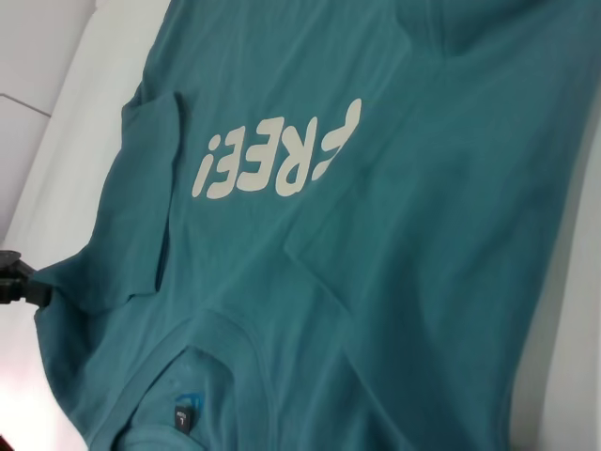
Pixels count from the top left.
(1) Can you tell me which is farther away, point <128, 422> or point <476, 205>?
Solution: point <128, 422>
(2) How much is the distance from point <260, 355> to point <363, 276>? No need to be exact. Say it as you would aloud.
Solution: eight centimetres
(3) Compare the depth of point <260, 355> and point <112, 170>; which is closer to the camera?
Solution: point <260, 355>
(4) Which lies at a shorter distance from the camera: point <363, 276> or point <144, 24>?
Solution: point <363, 276>
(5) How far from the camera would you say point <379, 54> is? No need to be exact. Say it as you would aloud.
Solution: thirty-three centimetres
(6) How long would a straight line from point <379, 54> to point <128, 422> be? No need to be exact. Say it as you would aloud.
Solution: thirty centimetres
